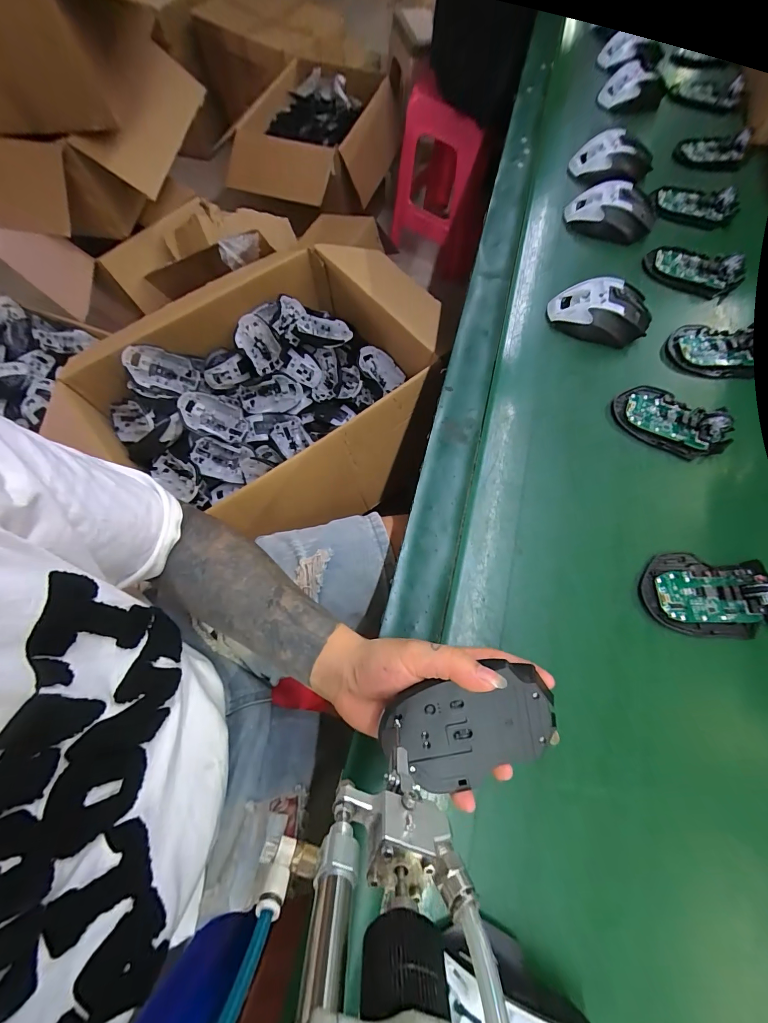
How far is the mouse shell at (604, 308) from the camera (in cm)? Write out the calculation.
Edges: (545, 314), (650, 314)
Actual span ≈ 12.7 cm
Span in pixels = 650 − 545 = 105 px
Focal length ≈ 360 px
Distance from the camera = focal length × actual span / span in pixels = 360 × 12.7 / 105 = 43.5 cm
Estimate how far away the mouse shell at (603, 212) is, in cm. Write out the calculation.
Edges: (562, 216), (655, 216)
Actual span ≈ 13.0 cm
Span in pixels = 655 − 562 = 93 px
Distance from the camera = focal length × actual span / span in pixels = 360 × 13.0 / 93 = 50.3 cm
